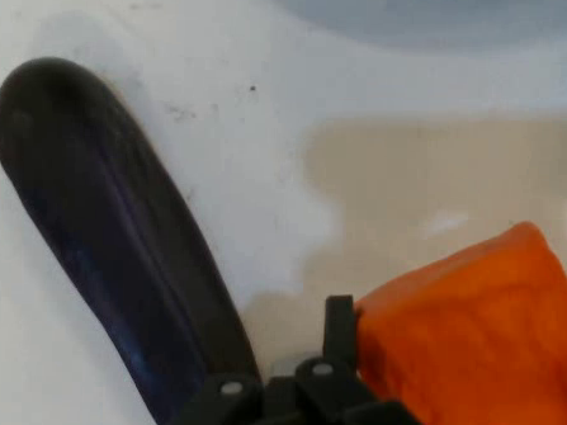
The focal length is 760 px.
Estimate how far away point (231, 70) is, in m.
0.270
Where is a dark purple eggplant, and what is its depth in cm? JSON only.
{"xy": [107, 208], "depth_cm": 24.3}
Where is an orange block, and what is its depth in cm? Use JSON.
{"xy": [476, 338], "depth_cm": 16.5}
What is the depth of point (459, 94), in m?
0.248
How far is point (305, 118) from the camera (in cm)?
26.3
